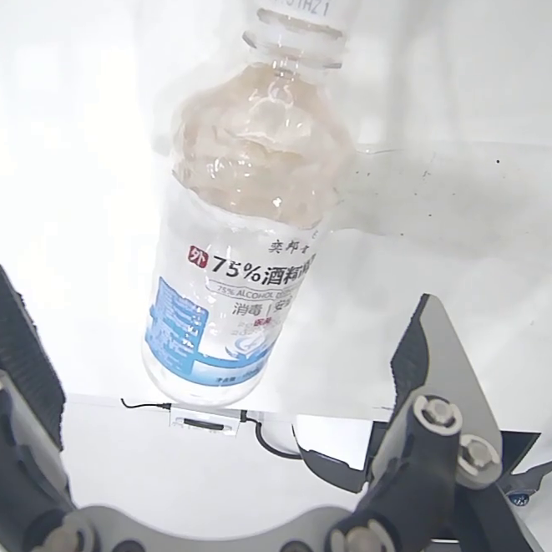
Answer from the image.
### Before the grasp: does the label at column 229, row 276 fit within a 0.93 inches grip aperture?
No.

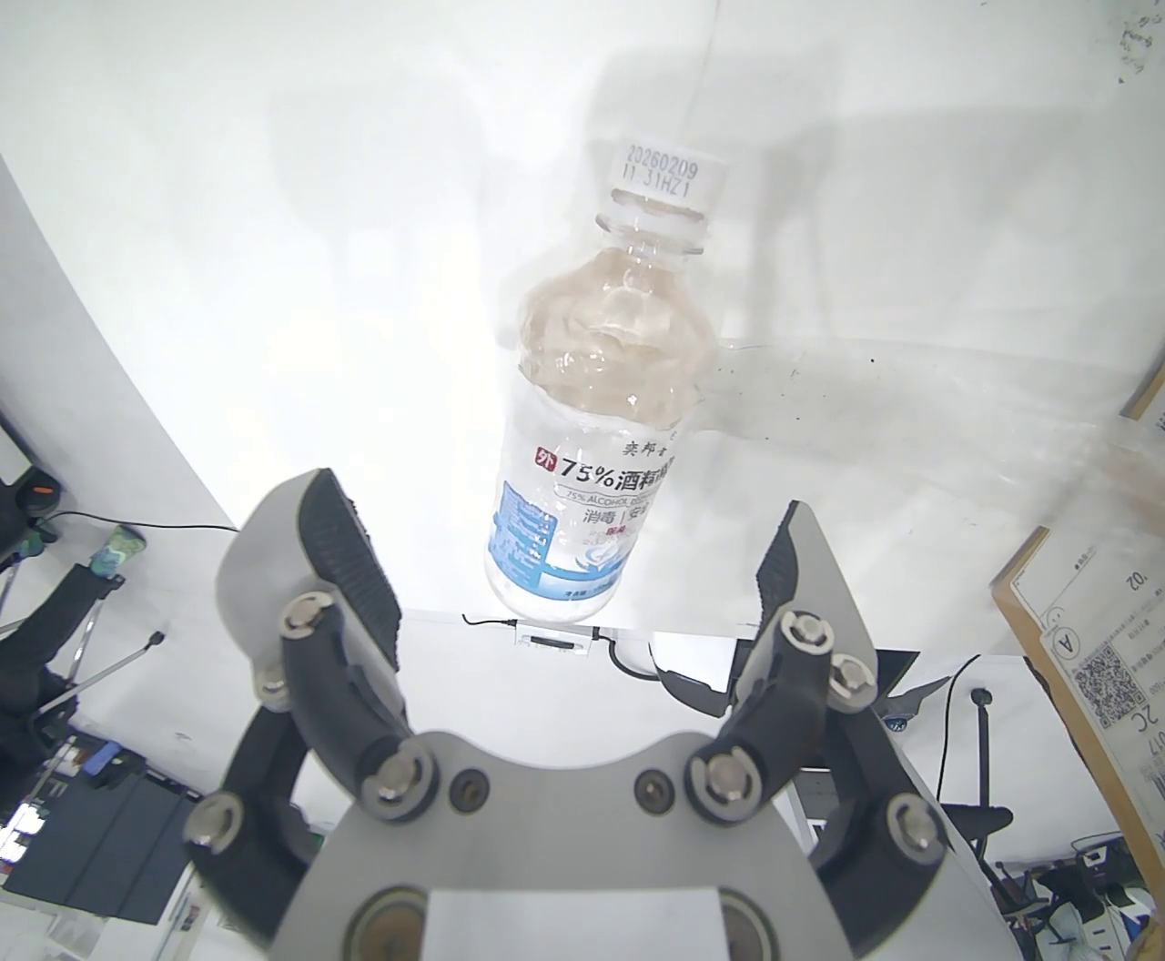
### Before the grasp: does the bottle fit within a 1 inch grip aperture?
No.

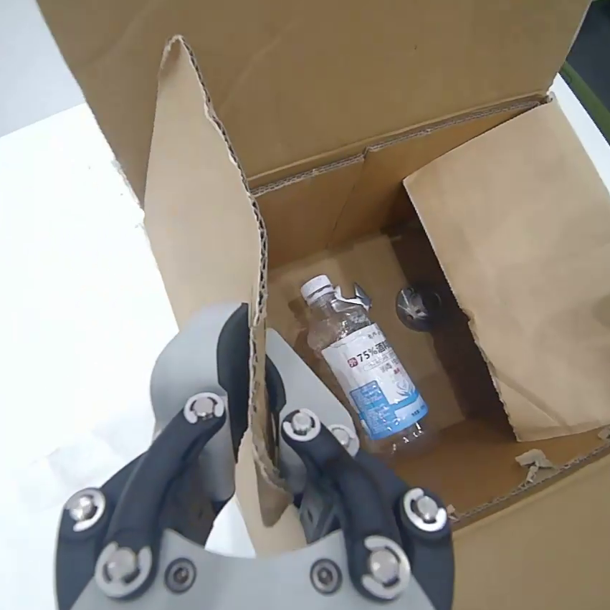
### Before the grasp: does the labelled bottle fit within a 5.2 inches grip aperture?
Yes.

